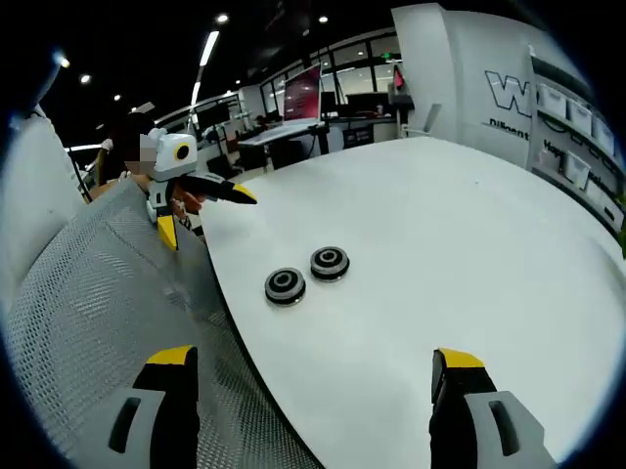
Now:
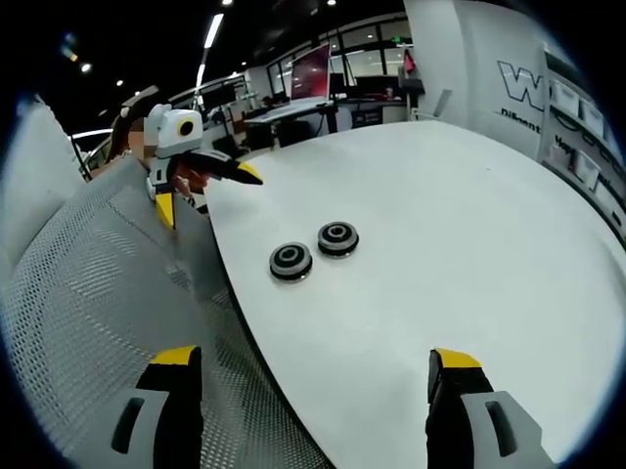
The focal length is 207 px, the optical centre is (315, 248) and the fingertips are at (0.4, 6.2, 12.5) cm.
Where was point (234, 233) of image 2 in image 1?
[229, 255]
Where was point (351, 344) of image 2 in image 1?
[346, 362]
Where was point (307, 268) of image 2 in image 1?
[301, 292]
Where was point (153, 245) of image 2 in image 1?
[151, 269]
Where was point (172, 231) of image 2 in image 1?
[174, 252]
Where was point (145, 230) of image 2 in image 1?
[144, 253]
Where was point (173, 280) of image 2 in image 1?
[172, 301]
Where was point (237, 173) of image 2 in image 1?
[232, 194]
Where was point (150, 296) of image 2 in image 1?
[148, 317]
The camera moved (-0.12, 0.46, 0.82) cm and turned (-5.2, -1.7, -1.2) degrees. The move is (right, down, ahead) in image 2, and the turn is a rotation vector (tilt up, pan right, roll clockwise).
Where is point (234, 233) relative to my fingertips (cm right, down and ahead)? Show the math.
Same point in image 1: (229, 255)
Lens distortion: small
With the camera's turn undone = (229, 255) rotated by (5.2, 1.7, 1.2) degrees = (236, 235)
Shift in x = 236 − 234 = 2 px, too small to triangulate
Estimated depth ≈ 28.0 cm
Right of the camera ≈ -11.6 cm
Down from the camera ≈ -2.2 cm
From the fingertips = (right, down, depth) − fingertips = (-11.6, -2.2, 28.0) − (0.4, 6.2, 12.5) = (-12.0, -8.4, 15.5) cm
Between the fingers? no
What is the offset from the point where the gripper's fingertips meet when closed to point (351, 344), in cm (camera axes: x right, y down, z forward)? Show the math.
Same point in image 1: (346, 362)
Lens distortion: too large to triangulate
Estimated depth ≈ 15.1 cm
Right of the camera ≈ 2.9 cm
Down from the camera ≈ 7.7 cm
From the fingertips = (right, down, depth) − fingertips = (2.9, 7.7, 15.1) − (0.4, 6.2, 12.5) = (2.5, 1.5, 2.6) cm
Between the fingers? no
